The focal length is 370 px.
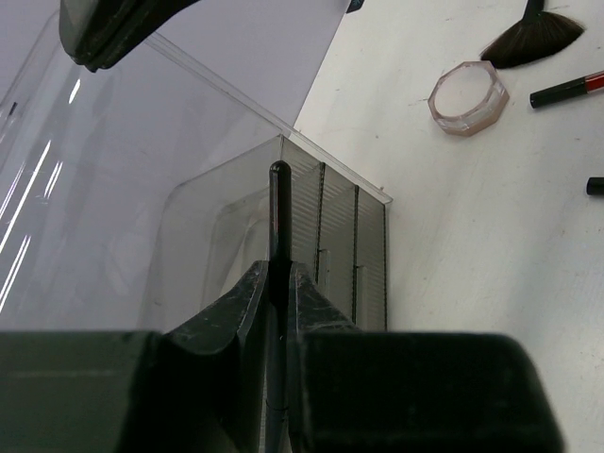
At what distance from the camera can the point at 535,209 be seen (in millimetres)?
295

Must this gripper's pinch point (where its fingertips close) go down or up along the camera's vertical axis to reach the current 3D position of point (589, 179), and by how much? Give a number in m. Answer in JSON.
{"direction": "up", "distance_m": 0.053}

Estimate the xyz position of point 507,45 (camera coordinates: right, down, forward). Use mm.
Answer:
(203, -176, 350)

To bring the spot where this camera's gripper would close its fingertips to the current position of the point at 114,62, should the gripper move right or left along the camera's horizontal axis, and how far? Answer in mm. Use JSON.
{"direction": "left", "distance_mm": 48}

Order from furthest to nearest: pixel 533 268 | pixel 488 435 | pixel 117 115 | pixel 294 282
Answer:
pixel 117 115 → pixel 533 268 → pixel 294 282 → pixel 488 435

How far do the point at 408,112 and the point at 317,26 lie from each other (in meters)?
0.25

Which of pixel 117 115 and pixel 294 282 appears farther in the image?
pixel 117 115

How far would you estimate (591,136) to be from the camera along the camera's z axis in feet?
0.93

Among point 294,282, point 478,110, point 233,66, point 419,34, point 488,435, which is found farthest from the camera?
point 233,66

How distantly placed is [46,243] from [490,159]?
0.42 meters

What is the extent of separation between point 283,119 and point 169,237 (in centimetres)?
26.6

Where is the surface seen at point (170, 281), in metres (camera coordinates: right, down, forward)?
(-0.140, 0.058, 0.415)

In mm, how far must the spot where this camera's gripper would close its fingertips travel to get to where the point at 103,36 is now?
97

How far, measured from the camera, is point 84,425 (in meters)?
0.03

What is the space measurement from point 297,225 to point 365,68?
31.2 centimetres

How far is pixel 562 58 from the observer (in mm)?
318

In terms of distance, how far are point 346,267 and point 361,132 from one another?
0.680 feet

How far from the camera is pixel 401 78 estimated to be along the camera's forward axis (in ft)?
1.48

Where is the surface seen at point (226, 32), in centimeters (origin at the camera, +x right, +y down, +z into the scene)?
(-9.0, -26.1, 48.7)

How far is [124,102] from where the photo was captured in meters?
0.38

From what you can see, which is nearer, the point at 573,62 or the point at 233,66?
the point at 573,62

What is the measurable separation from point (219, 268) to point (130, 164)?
0.15 metres

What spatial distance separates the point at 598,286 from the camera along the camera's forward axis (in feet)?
0.82

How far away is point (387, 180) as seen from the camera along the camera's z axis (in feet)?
1.36

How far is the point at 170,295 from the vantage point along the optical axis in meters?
0.41

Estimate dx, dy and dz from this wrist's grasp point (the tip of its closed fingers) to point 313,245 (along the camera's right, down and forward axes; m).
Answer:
(0.021, -0.003, 0.164)

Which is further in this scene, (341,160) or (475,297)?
(341,160)
